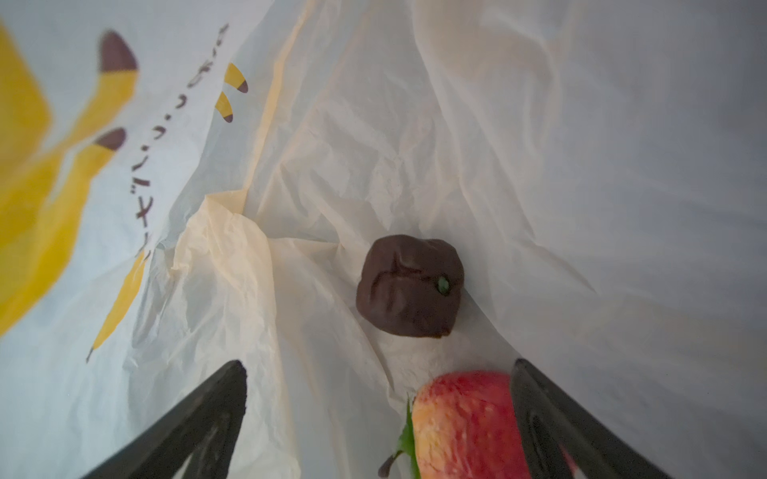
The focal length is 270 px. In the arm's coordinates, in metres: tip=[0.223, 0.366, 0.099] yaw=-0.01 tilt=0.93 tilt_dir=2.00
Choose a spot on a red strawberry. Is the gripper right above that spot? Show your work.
Red strawberry: at (465, 427)
Where the gripper would land: (448, 365)
Error right in the image ≈ 0.018 m
Error up in the image ≈ -0.020 m
Image right, in the arm's axes = (cos(yaw), sin(yaw)) = (cos(-0.01), sin(-0.01)) = (1.000, -0.010)
Image up, in the arm's axes = (-sin(yaw), cos(yaw)) = (0.010, 1.000)
Move = error right × image right + error up × image up = 0.018 × (1.000, -0.010) + (-0.020) × (0.010, 1.000) = (0.018, -0.020) m
Goal = tip + move = (0.223, 0.366) + (0.018, -0.020) = (0.241, 0.346) m
Length of the move = √(0.018² + (-0.020)²) = 0.027 m
Lined up (within 0.02 m)? 0.027 ≥ 0.02, so no
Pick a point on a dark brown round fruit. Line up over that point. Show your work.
Dark brown round fruit: at (410, 286)
Where the gripper would land: (448, 365)
Error right in the image ≈ -0.003 m
Error up in the image ≈ 0.039 m
Image right, in the arm's axes = (cos(yaw), sin(yaw)) = (cos(-0.01), sin(-0.01)) = (1.000, -0.010)
Image up, in the arm's axes = (-sin(yaw), cos(yaw)) = (0.010, 1.000)
Move = error right × image right + error up × image up = -0.003 × (1.000, -0.010) + 0.039 × (0.010, 1.000) = (-0.003, 0.039) m
Goal = tip + move = (0.223, 0.366) + (-0.003, 0.039) = (0.220, 0.405) m
Length of the move = √((-0.003)² + 0.039²) = 0.039 m
Lined up already (within 0.02 m)? 0.039 ≥ 0.02, so no
